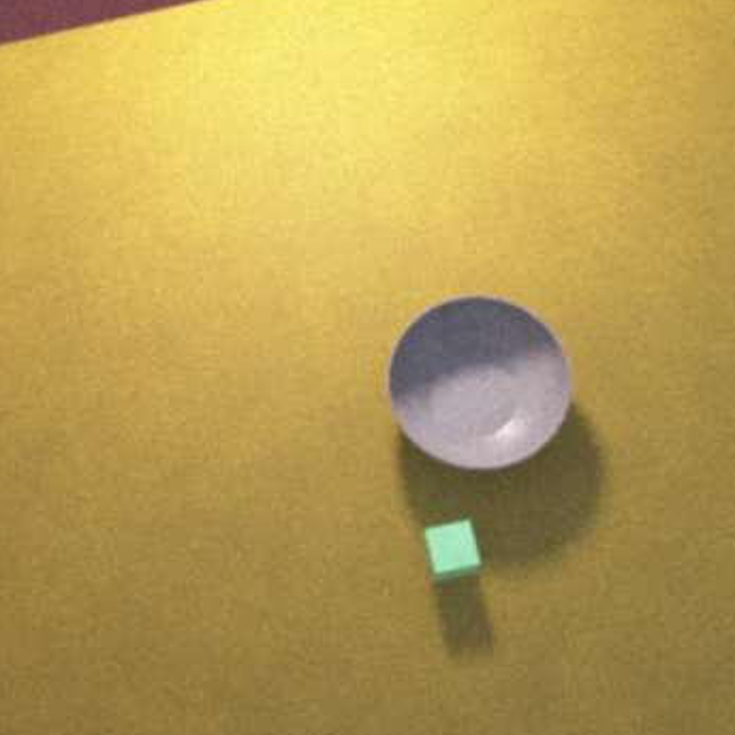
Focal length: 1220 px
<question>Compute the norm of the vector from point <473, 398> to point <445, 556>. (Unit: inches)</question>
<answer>6.6 inches</answer>
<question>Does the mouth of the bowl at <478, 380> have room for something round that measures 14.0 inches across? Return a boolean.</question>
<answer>False</answer>
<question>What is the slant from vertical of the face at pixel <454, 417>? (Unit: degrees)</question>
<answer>89 degrees</answer>
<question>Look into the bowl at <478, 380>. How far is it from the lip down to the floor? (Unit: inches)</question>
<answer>1.9 inches</answer>
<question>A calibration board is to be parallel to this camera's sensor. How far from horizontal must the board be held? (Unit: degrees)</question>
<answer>21 degrees</answer>
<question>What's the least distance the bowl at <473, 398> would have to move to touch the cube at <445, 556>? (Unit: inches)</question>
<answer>1.8 inches</answer>
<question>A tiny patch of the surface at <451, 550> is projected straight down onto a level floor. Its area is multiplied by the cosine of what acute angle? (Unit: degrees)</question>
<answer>0 degrees</answer>
